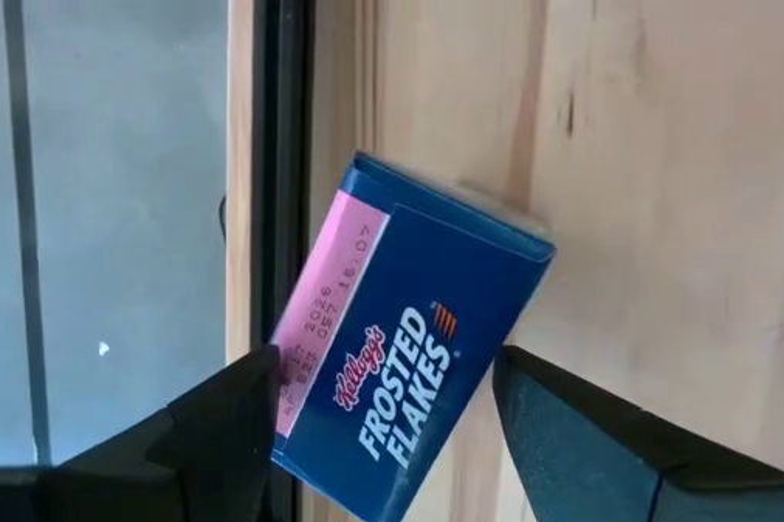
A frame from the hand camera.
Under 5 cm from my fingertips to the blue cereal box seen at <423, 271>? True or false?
true
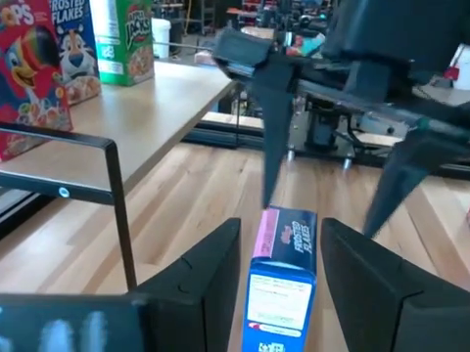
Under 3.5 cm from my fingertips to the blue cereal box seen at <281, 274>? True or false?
false
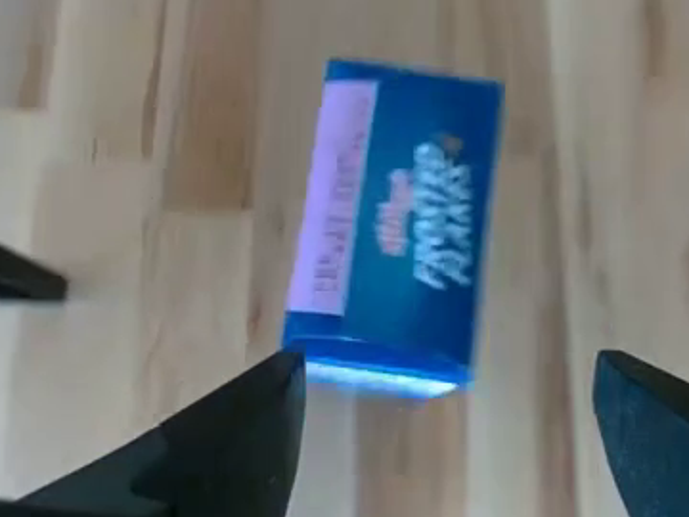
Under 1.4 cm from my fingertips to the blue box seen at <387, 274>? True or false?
false
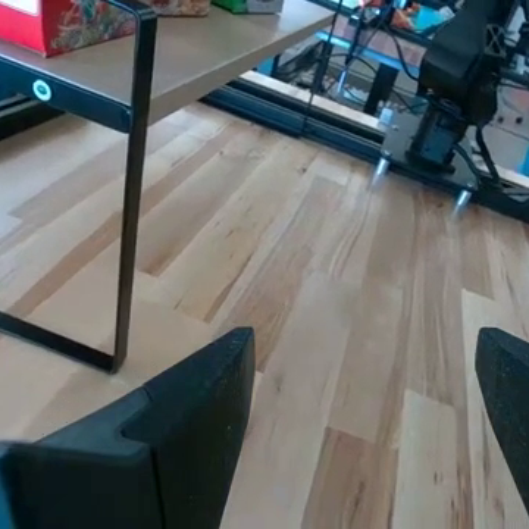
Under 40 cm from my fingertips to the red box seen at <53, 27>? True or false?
true
